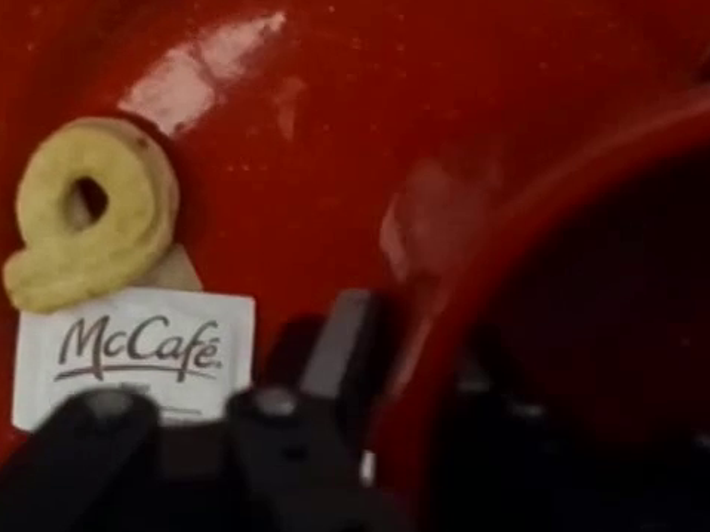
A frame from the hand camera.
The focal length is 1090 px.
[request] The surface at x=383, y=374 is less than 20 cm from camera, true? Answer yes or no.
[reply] Yes.
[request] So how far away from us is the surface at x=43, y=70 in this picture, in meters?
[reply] 0.265
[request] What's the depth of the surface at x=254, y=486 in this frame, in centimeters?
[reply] 11.1
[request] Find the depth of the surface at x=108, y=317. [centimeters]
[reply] 28.8
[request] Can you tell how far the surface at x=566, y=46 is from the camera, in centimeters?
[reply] 26.7
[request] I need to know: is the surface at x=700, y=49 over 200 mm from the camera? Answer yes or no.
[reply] Yes.
